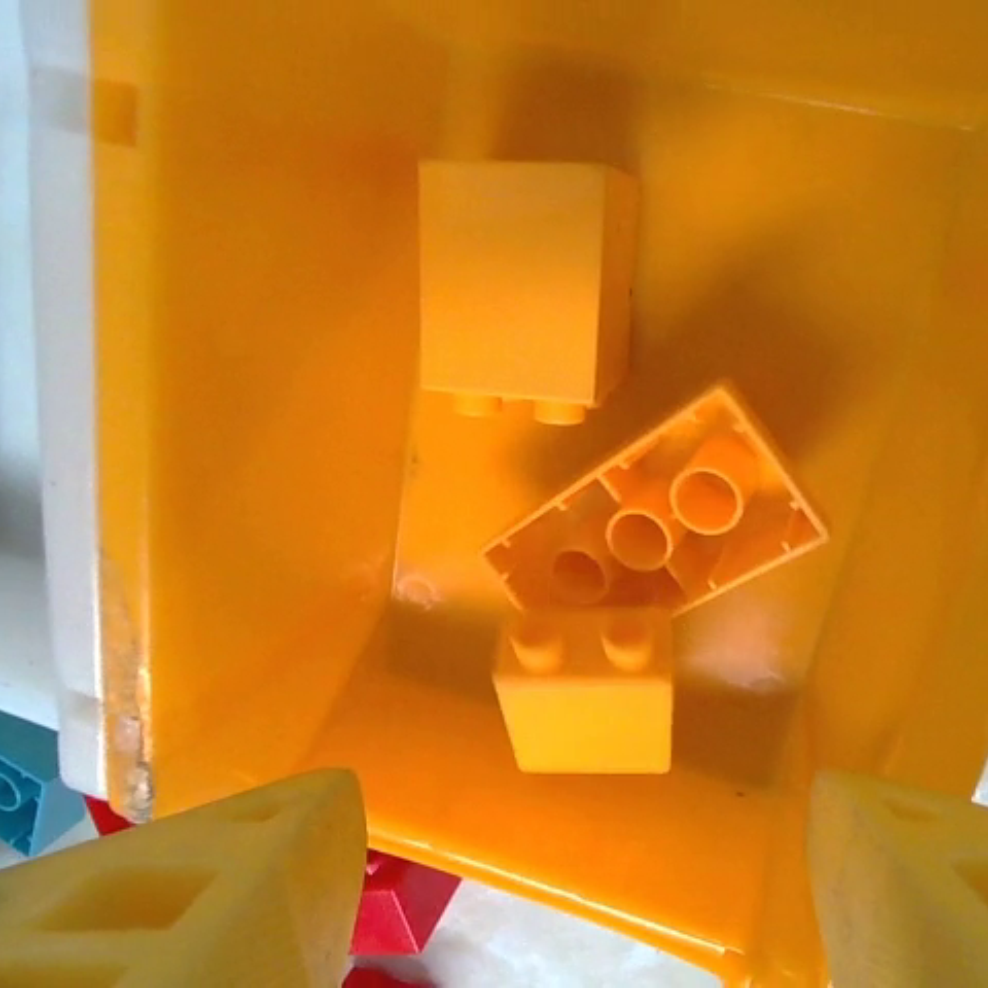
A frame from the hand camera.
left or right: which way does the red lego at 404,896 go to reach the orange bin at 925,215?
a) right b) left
a
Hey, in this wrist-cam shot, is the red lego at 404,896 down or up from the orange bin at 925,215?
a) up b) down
b
